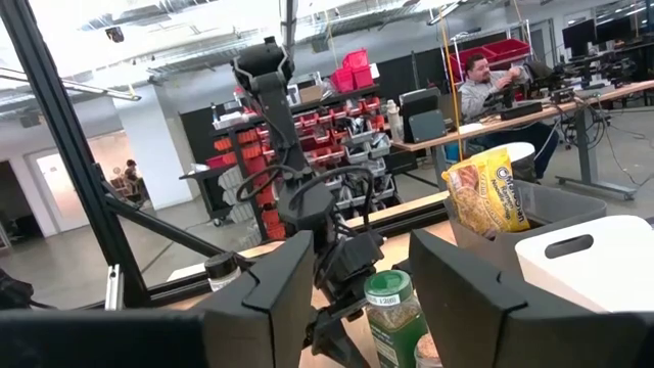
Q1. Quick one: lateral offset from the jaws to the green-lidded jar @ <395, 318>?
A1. That's 0.049 m right.

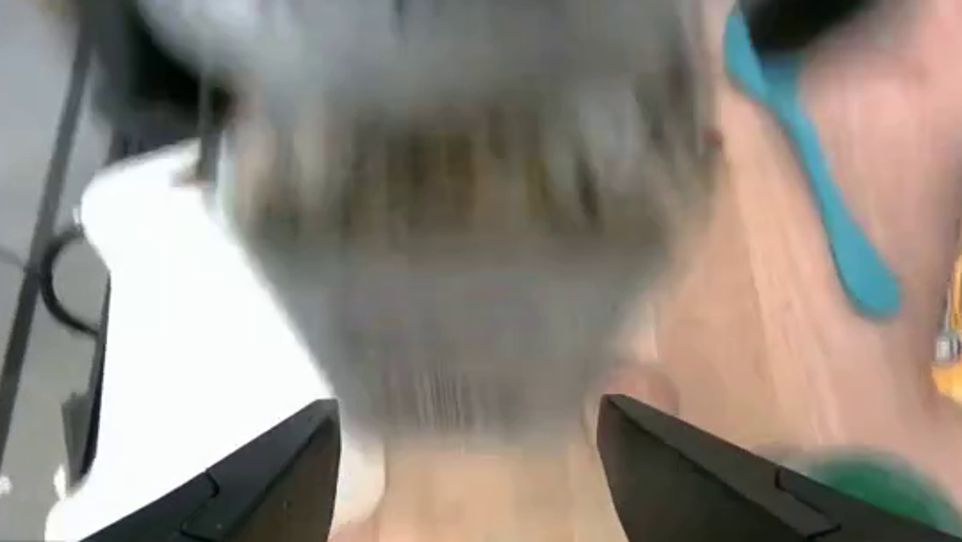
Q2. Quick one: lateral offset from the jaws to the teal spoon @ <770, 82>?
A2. That's 0.177 m right.

